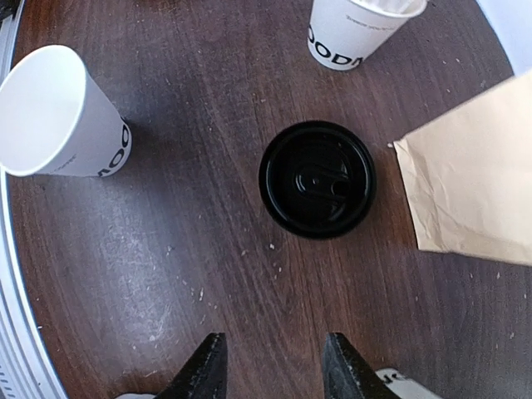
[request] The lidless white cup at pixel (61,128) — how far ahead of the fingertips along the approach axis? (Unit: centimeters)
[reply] 7.1 cm or so.
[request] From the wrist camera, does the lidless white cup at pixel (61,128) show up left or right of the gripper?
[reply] Pretty sure it's left.
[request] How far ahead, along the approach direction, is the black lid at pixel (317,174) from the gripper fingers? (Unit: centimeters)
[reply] The black lid at pixel (317,174): 14.7 cm.
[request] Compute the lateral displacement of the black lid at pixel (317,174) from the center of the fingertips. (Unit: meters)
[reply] 0.035 m right, approximately.
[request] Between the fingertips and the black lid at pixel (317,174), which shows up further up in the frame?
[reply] In the frame, the black lid at pixel (317,174) appears further up.
